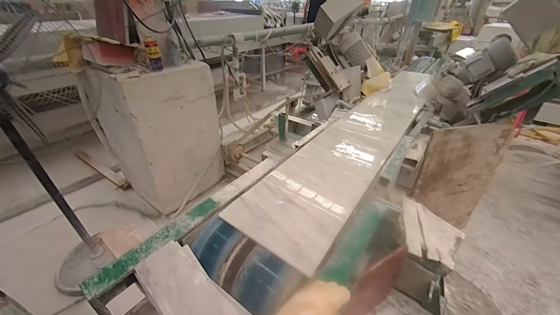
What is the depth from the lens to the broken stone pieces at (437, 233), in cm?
109.4
